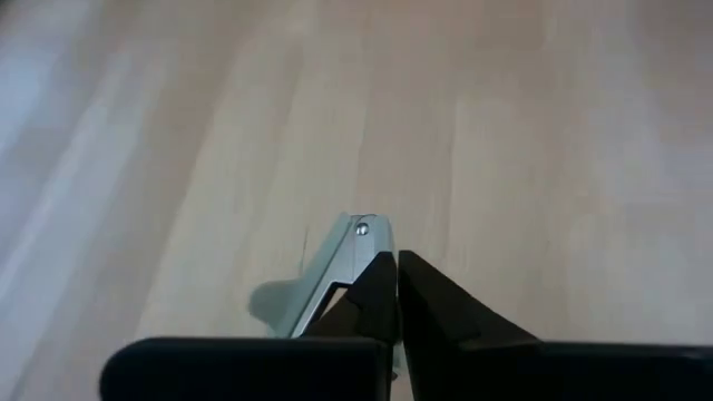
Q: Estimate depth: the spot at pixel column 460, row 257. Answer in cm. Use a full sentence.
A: The estimated depth of the spot at pixel column 460, row 257 from the camera is 16.0 cm.
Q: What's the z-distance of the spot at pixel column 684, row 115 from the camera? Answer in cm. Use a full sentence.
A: The spot at pixel column 684, row 115 has a depth from the camera of 17.1 cm.
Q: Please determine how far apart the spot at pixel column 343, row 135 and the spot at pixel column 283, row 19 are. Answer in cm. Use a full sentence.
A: In the real scene, the spot at pixel column 343, row 135 and the spot at pixel column 283, row 19 are separated by 10.8 cm, point to point.
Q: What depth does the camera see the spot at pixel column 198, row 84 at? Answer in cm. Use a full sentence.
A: The depth at the spot at pixel column 198, row 84 is 23.0 cm.
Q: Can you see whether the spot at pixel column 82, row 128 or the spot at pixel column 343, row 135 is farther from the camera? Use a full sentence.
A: Measured from the camera, the farther of the spot at pixel column 82, row 128 and the spot at pixel column 343, row 135 is the spot at pixel column 82, row 128.
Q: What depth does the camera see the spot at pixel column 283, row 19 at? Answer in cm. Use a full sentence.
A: The estimated depth of the spot at pixel column 283, row 19 from the camera is 24.3 cm.
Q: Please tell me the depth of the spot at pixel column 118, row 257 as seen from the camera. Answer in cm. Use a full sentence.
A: Seen from the camera, the spot at pixel column 118, row 257 lies at a depth of 18.7 cm.
